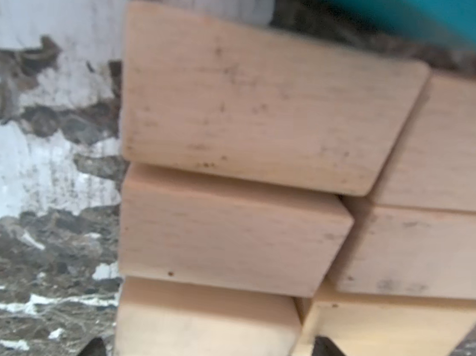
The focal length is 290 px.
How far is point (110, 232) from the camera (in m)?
0.094
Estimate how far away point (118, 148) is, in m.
0.079
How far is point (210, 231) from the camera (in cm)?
7.6
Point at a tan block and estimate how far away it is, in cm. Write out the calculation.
Location: (207, 230)
Edges: (120, 217), (337, 251)
Apparent size = √((337 − 120)² + (251 − 217)²) = 220 px
Real size ≈ 5.9 cm
Depth = focal length × real size ÷ apparent size = 290 × 5.9 ÷ 220 = 7.8 cm
